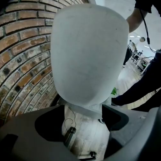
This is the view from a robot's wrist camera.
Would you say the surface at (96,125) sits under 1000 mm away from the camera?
yes
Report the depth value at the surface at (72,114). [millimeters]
519 mm
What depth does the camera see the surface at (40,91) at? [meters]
0.34 m
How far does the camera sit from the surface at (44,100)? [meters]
0.40 m
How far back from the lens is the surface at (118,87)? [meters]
0.88 m
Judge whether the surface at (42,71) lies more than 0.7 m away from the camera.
no
